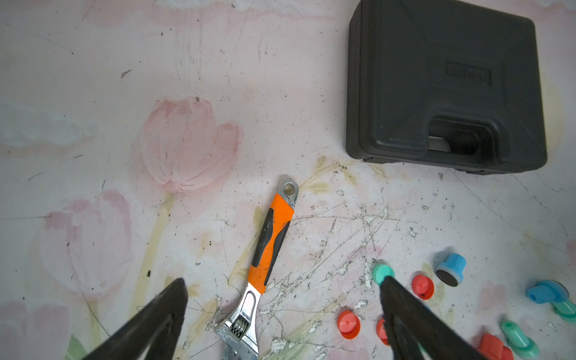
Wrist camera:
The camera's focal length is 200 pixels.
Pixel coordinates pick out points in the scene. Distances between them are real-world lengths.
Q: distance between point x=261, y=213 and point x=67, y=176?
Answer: Approximately 207 millimeters.
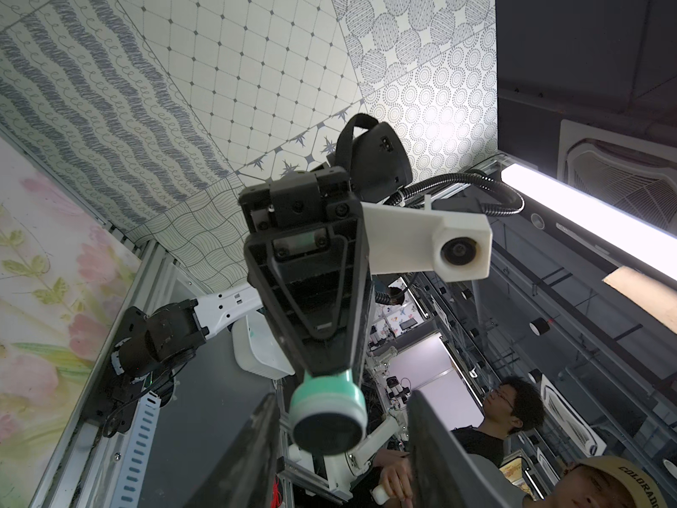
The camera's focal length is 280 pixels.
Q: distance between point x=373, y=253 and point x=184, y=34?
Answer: Approximately 582 millimeters.
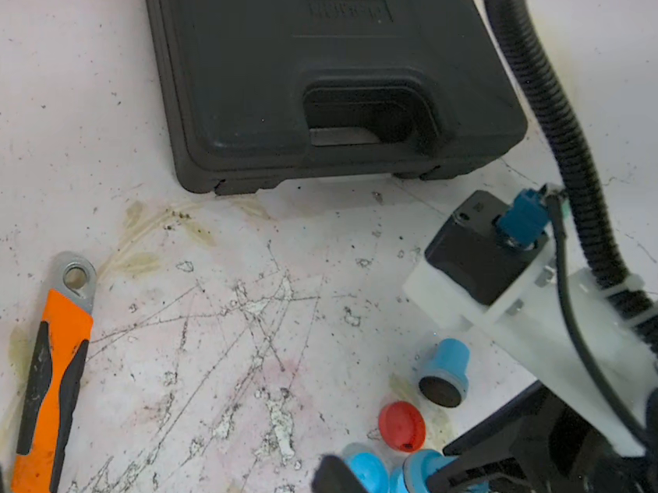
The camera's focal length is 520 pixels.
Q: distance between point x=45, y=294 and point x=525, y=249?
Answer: Approximately 232 millimeters.
